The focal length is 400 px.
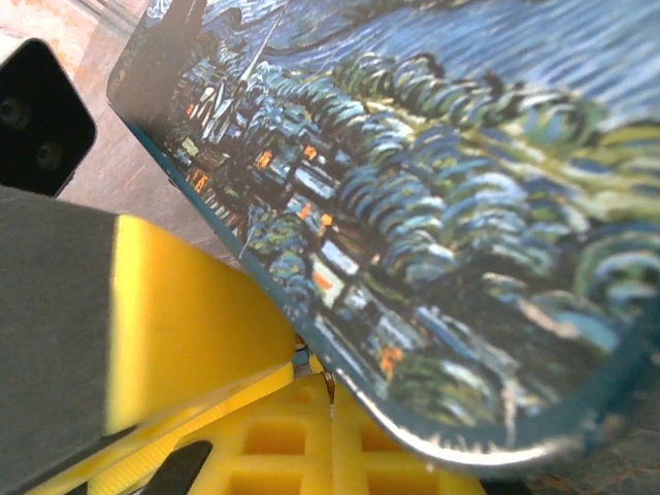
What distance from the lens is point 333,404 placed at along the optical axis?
7.6 cm

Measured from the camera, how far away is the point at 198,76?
0.302 ft

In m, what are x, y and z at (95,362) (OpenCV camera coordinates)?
(-0.035, 0.017, 0.058)

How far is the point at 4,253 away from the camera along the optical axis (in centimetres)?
6.3

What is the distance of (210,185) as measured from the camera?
74mm

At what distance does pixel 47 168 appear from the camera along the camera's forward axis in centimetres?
12.9

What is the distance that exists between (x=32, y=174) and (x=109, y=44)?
51.0 centimetres

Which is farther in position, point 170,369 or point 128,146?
point 128,146

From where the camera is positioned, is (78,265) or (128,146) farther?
(128,146)

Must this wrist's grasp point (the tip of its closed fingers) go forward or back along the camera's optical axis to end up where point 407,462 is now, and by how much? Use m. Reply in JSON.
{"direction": "back", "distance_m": 0.034}

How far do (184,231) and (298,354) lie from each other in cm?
16.7

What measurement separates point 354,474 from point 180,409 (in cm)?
2.9

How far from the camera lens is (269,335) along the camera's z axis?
80mm

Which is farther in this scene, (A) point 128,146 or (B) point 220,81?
(A) point 128,146

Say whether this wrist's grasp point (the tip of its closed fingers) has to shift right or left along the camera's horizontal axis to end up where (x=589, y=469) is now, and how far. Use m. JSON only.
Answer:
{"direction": "right", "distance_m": 0.054}

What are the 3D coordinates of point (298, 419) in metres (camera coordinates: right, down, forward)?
(-0.006, 0.031, 0.072)

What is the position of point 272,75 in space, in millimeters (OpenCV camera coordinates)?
(-11, -30, 71)

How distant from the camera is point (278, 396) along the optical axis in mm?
80

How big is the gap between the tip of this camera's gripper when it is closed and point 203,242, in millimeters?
142

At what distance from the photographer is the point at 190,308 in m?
0.069

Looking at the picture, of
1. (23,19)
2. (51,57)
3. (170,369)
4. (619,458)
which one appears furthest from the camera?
(23,19)

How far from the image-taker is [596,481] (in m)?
0.084

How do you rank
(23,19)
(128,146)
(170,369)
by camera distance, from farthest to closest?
(23,19) > (128,146) > (170,369)

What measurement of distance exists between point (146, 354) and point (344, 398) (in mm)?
37

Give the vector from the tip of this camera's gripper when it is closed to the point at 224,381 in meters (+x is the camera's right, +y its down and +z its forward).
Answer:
(-0.019, -0.012, -0.025)

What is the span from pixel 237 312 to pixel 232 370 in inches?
0.42

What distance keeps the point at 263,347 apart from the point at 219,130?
4.3cm
